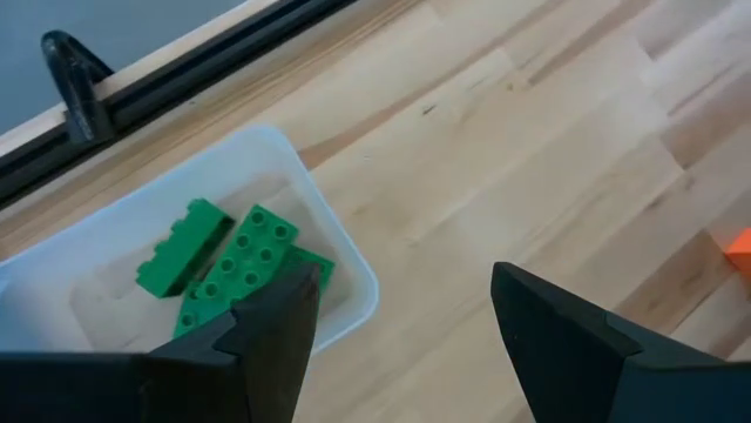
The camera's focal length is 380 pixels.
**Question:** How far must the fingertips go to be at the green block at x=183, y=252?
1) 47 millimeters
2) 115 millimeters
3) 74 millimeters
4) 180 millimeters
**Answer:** 4

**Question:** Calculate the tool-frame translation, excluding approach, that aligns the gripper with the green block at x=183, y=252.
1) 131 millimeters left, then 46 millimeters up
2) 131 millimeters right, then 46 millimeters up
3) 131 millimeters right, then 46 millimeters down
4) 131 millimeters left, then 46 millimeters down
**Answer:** 4

